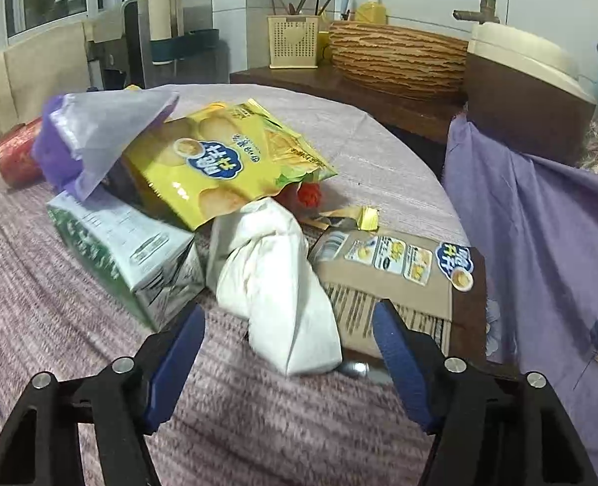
Has point [177, 383] got more than 20 centimeters of space between it and the camera? Answer in JSON.
=> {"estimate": false}
how far the flattened cardboard box seen at [392, 282] from the green carton seen at [125, 252]
In centimeters, please. Answer in JSON.
=> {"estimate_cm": 14.1}
Is the flattened cardboard box seen at [392, 282] more than 6.5 centimeters from where the picture was taken? Answer in JSON.
=> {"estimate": true}
Please estimate how far the crumpled white tissue seen at [278, 282] lies from the yellow snack bag seen at [219, 163]. In centimeters, please. Answer in JSON.
=> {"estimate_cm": 9.1}
What's the depth to the crumpled white tissue seen at [278, 282]? In centimeters, please. Answer in JSON.
=> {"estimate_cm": 14.0}
What's the camera depth reading for point [365, 274]? In centimeters, please. Answer in JSON.
=> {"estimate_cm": 16.4}
